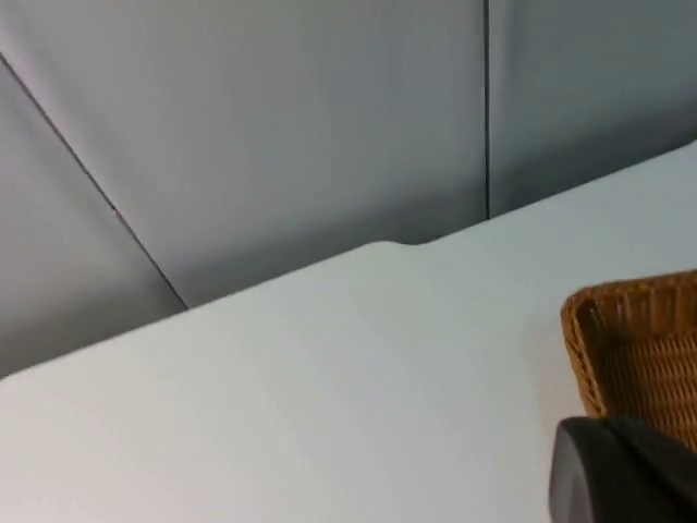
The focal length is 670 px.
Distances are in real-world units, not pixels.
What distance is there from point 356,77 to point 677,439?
0.429 m

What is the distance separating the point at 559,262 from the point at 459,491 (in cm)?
26.3

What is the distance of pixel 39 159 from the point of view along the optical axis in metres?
0.617

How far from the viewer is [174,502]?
63.1cm

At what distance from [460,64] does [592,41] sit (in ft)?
0.458

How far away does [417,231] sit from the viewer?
0.837 metres

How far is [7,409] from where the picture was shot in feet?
2.416

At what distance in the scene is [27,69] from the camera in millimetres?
551

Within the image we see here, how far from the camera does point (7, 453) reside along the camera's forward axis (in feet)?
2.304

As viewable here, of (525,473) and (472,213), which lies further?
(472,213)

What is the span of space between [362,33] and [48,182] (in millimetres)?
326

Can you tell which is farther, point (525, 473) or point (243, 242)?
point (243, 242)

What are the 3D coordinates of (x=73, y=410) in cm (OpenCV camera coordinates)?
(-29.7, 14.5, 71.6)

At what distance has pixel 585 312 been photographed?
1.970 feet

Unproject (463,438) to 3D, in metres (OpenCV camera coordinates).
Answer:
(0.101, 0.150, 0.609)

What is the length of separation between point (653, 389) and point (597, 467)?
0.553 m

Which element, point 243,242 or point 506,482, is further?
point 243,242

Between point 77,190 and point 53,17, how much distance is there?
17.9cm

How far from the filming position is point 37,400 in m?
0.734

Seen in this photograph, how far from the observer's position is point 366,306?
71.3cm

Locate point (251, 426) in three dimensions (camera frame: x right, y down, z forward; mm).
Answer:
(-100, 151, 660)
